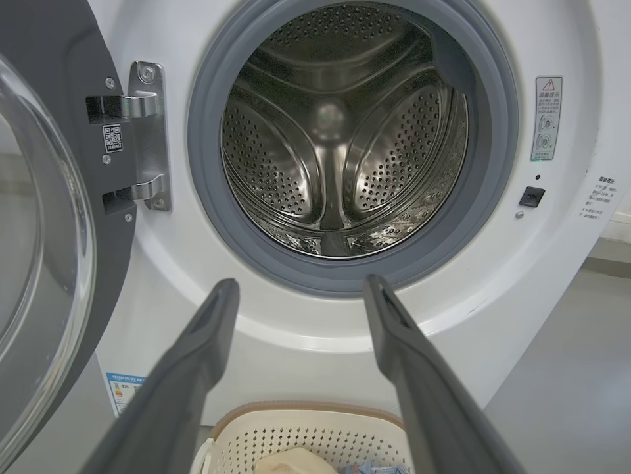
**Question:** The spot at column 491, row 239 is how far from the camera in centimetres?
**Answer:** 35.6

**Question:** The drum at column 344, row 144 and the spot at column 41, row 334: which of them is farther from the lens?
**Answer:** drum at column 344, row 144

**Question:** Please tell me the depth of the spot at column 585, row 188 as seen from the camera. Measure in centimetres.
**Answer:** 31.0

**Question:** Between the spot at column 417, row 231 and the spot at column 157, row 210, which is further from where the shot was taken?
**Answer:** spot at column 417, row 231

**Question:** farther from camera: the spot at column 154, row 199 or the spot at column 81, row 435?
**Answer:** spot at column 81, row 435

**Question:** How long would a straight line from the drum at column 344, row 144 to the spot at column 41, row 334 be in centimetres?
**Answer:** 49.6

